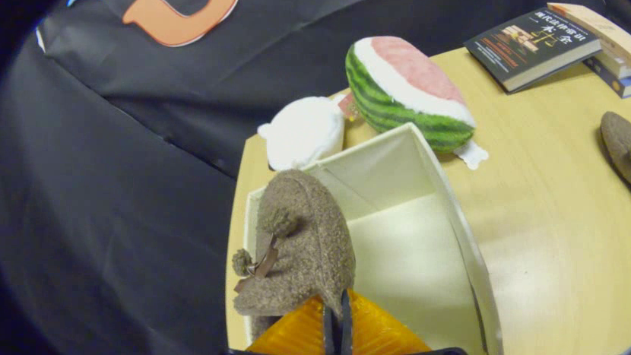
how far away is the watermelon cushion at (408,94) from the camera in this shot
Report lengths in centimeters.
26.4 cm

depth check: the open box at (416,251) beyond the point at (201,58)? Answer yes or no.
No

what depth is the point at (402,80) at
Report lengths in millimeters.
270 mm

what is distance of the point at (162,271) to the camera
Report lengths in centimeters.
61.5 cm

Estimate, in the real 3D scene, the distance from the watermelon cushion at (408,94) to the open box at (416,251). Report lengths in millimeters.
216 mm

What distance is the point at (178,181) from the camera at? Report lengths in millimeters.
748 mm

